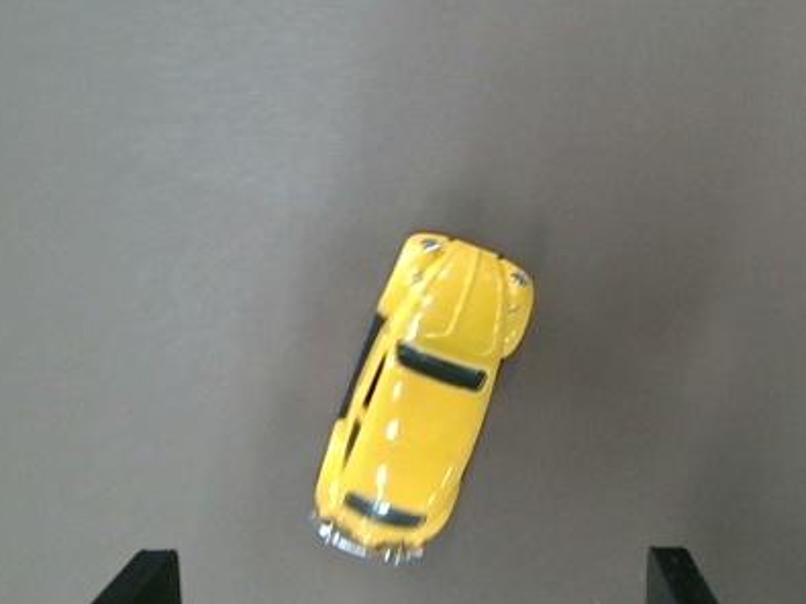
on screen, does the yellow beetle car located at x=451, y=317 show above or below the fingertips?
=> above
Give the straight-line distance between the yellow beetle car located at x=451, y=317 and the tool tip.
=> 9.4 cm
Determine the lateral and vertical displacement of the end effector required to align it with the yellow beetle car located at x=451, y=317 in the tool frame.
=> right 0.6 cm, then up 3.8 cm
